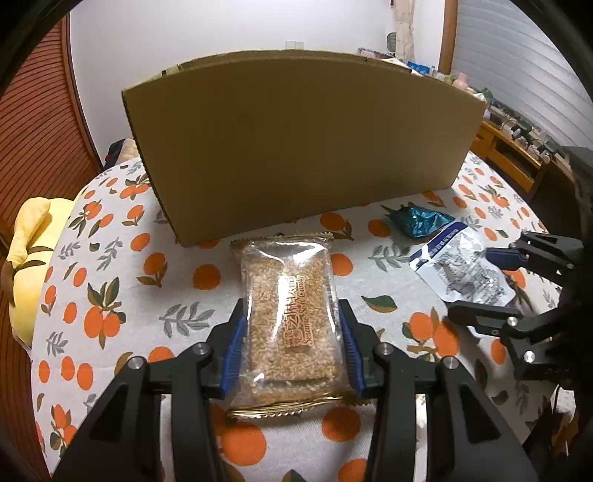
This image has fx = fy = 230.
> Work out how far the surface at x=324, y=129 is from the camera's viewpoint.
12.3cm
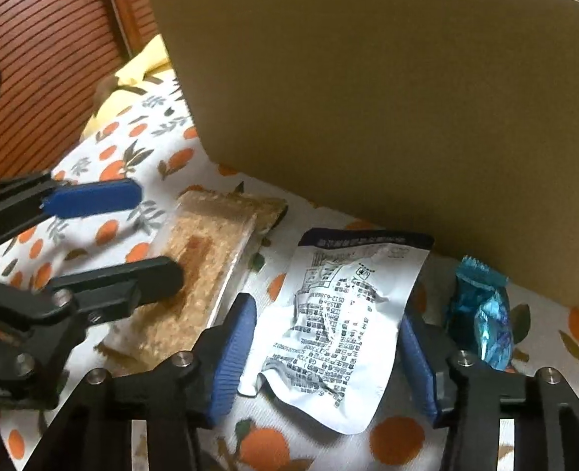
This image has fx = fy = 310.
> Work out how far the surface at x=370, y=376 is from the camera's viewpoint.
8.8cm
